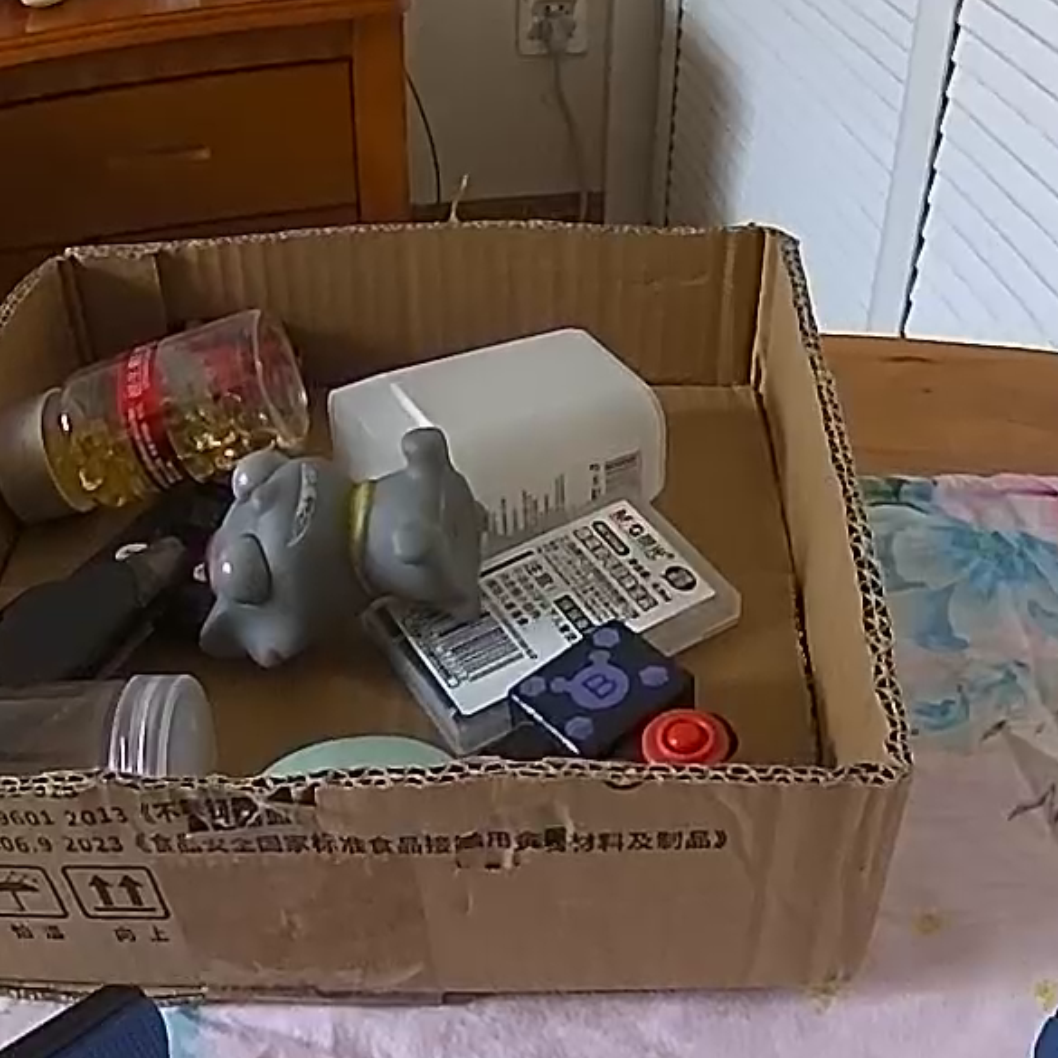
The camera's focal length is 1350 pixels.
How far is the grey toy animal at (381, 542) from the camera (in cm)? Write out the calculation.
Real size ≈ 7.1 cm
Endpoints: (206, 568), (484, 527)
Size in the image = √((484 - 206)² + (568 - 527)²) = 281 px
Distance = focal length × real size / size in the image = 1350 × 7.1 / 281 = 34.1 cm
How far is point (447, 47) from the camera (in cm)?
144.6
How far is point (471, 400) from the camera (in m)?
0.38
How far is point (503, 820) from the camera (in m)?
0.26
